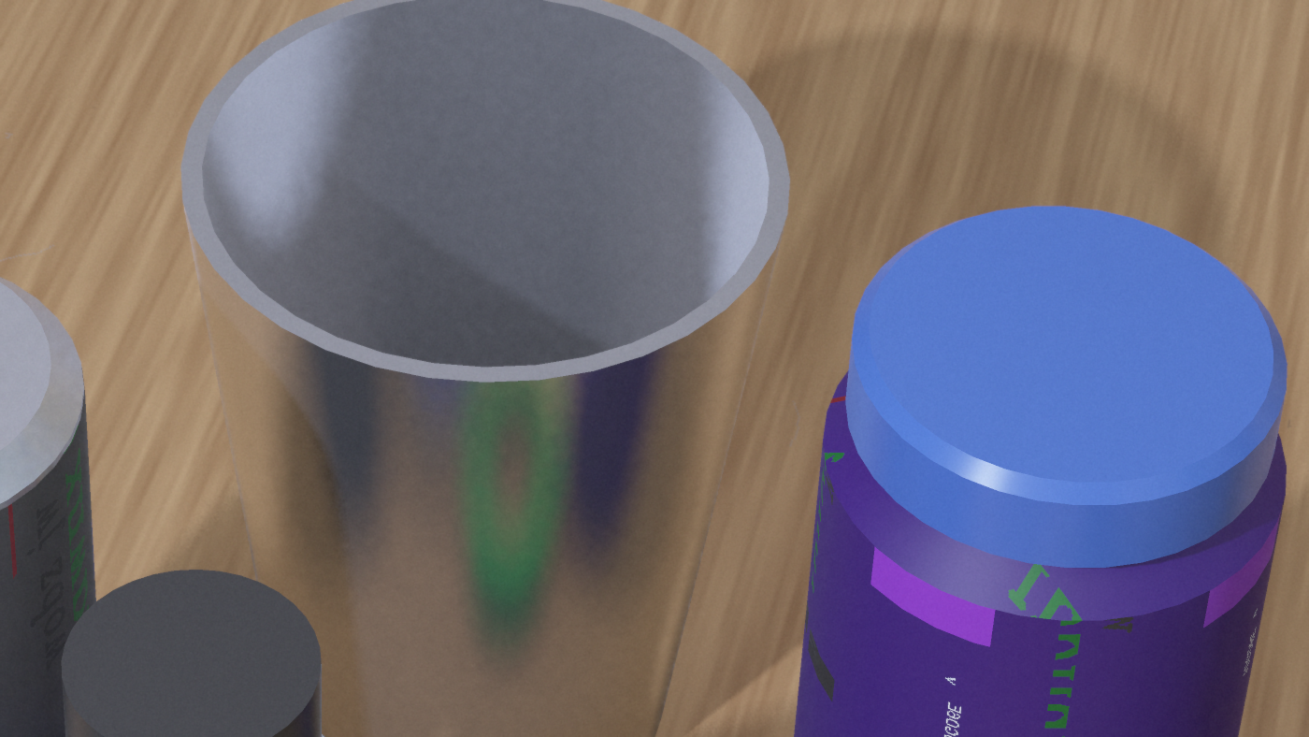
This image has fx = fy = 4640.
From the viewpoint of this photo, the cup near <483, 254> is 72.1 cm away.
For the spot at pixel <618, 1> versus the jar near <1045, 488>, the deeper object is the spot at pixel <618, 1>.
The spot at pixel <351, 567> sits 67.1 cm from the camera.
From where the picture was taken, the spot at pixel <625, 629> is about 68.8 cm away.
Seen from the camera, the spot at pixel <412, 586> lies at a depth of 66.9 cm.
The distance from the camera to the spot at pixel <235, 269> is 64.6 cm.
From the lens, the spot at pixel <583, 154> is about 70.6 cm away.
